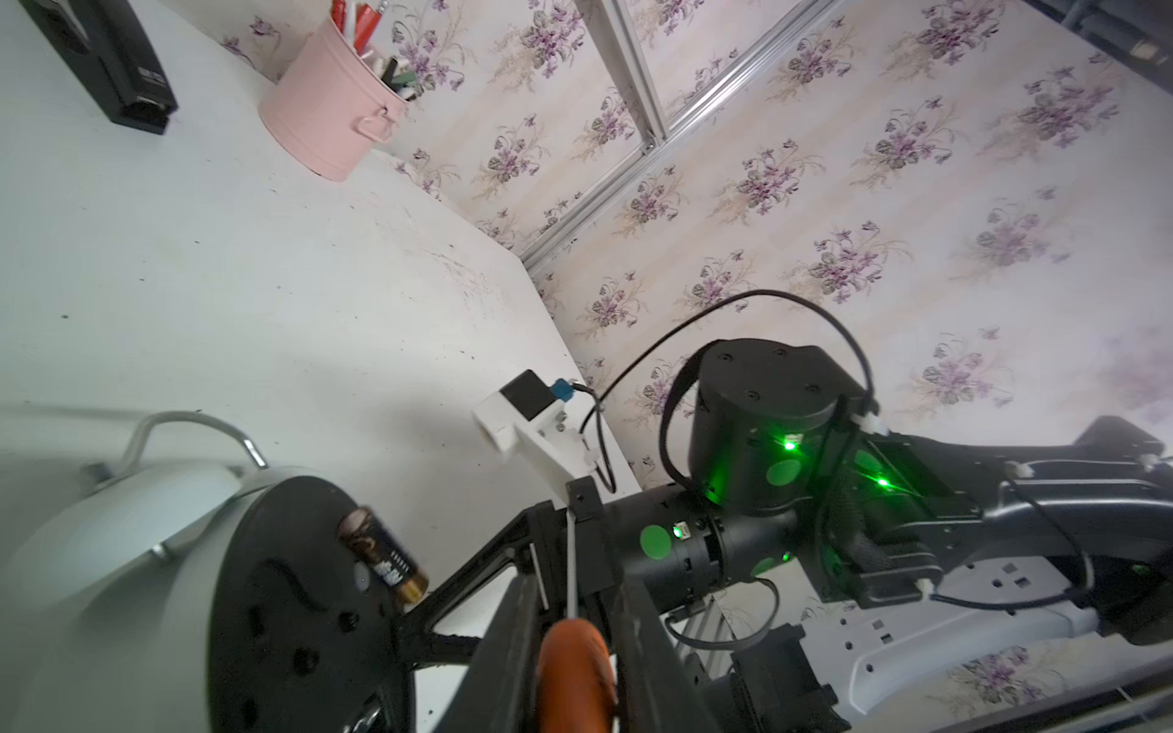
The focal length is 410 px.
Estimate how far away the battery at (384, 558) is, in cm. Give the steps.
Actual size: about 5.3 cm
Opposite edges: (347, 514), (419, 600)
Apparent size = sqrt((419 - 347)^2 + (600 - 514)^2) = 112 px
Distance from the camera = focal length * actual size / apparent size = 410 * 5.3 / 112 = 19.4 cm
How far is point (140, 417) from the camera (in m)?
0.193
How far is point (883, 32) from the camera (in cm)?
75.6
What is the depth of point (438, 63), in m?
0.580
